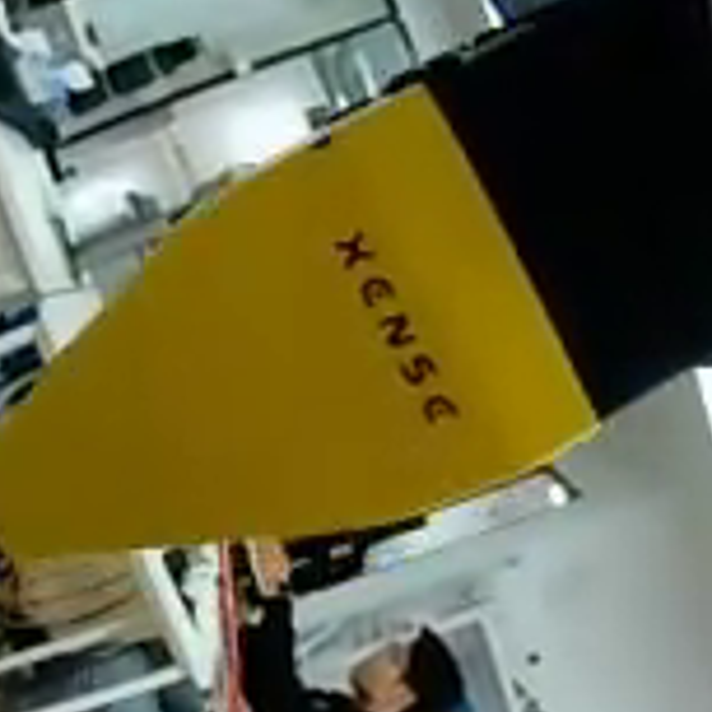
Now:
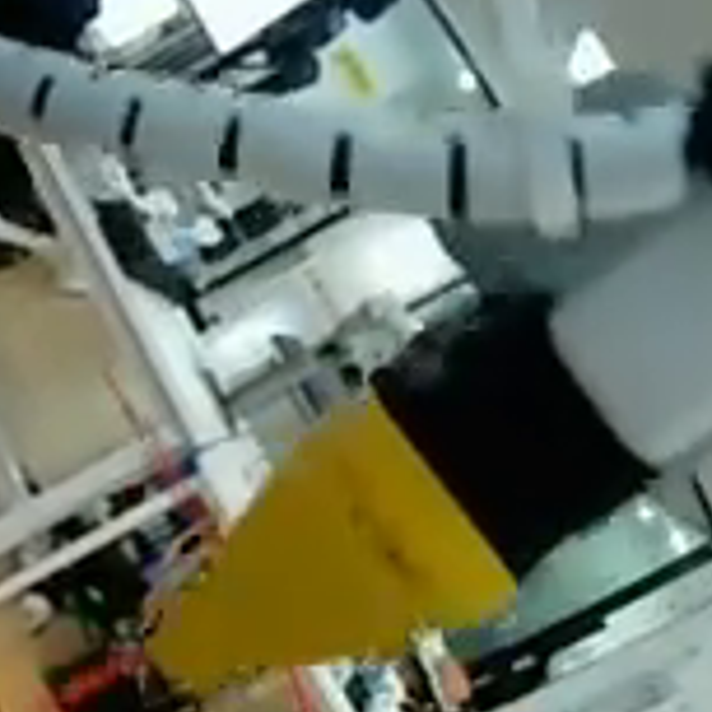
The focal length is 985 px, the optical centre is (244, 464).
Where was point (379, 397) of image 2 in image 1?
[424, 84]
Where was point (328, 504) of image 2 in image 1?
[296, 244]
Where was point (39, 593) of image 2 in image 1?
out of view
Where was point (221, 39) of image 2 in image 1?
out of view
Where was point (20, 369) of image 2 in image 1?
out of view
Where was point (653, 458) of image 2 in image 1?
out of view
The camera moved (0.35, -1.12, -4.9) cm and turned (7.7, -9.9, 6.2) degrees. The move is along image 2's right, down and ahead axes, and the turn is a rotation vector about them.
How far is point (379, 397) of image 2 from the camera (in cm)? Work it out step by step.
Same point in image 1: (424, 84)
Lens distortion: too large to triangulate
Depth by eye ≈ 10.9 cm
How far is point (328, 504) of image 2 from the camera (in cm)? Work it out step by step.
Same point in image 1: (296, 244)
Lens distortion: small
With the camera's turn undone = (296, 244) rotated by (-7.7, 9.9, -6.2) degrees = (450, 363)
Shift in y = 363 - 504 = -141 px
Pixels from centre = 363 - 464 = -101 px
Depth = (focal length × move down - pixels from centre × move ahead) / shift = (985 × (-1.12) - (-101) × (-4.9)) / (-141) = (-1103.2 - 494.9) / (-141) = -1598.1 / (-141) = 11.3 cm
